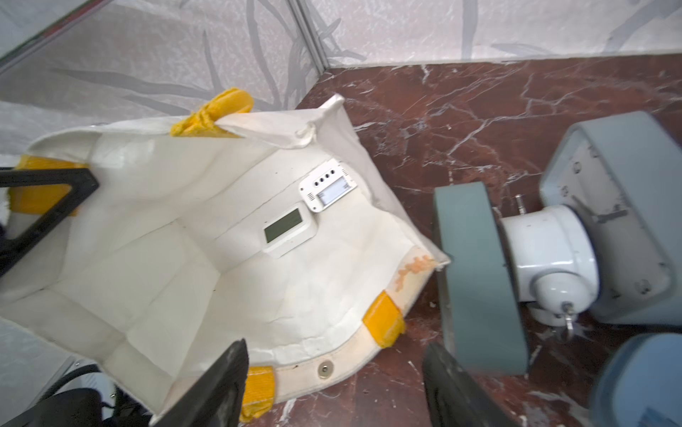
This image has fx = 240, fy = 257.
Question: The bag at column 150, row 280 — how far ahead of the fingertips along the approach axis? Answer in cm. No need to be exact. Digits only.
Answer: 14

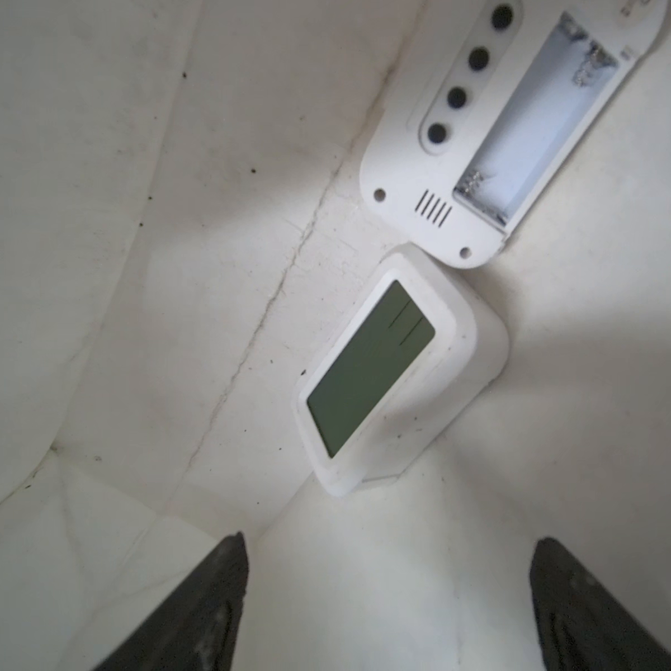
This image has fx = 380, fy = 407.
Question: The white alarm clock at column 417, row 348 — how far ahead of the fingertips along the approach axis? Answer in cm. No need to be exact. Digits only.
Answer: 5

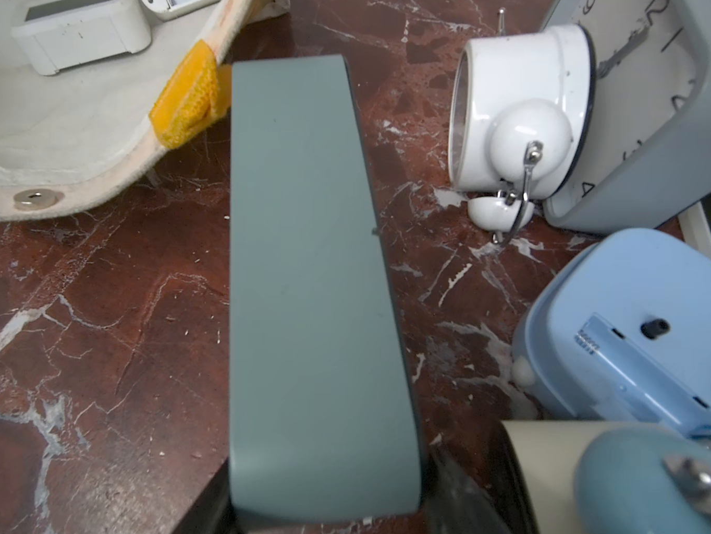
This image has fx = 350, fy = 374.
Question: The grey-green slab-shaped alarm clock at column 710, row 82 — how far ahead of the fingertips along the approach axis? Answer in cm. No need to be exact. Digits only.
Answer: 7

